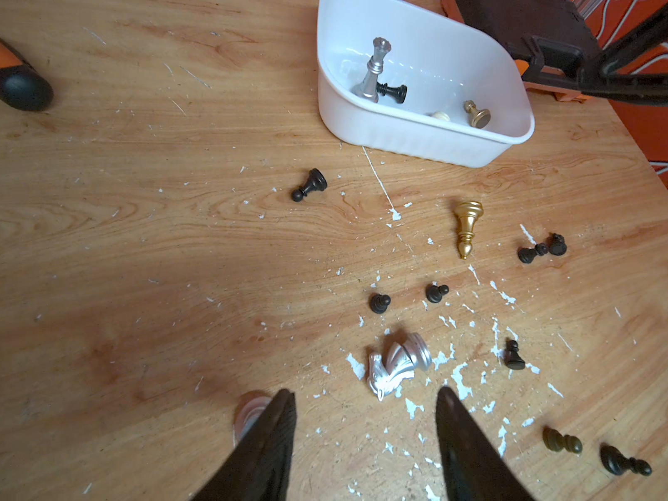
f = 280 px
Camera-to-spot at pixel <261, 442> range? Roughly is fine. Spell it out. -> three inches
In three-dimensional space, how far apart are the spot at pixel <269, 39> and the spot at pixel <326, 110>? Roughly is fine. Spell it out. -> five inches
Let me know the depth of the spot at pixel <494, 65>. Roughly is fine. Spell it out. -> thirteen inches
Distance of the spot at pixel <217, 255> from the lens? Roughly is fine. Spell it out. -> nine inches
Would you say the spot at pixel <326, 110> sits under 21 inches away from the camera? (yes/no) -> yes
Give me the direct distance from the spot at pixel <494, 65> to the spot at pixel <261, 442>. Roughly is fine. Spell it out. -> seventeen inches
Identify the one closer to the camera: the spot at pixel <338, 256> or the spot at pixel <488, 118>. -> the spot at pixel <338, 256>
